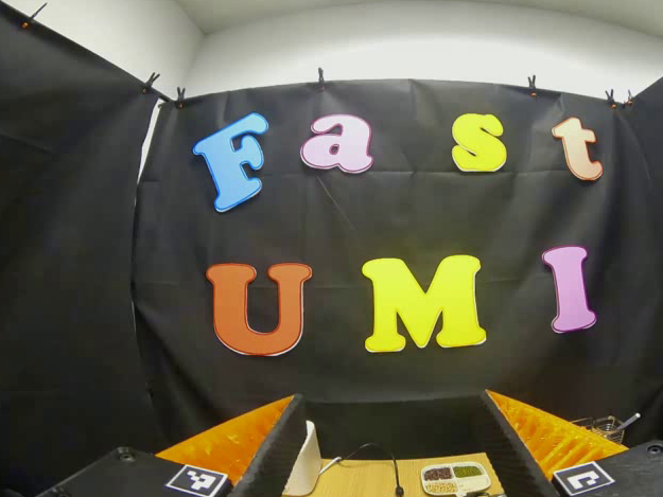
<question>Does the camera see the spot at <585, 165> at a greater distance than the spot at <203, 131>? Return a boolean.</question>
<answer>False</answer>
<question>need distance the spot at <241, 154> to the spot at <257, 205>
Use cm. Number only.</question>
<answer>21.9</answer>
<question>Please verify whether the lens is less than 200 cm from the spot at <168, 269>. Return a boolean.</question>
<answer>True</answer>
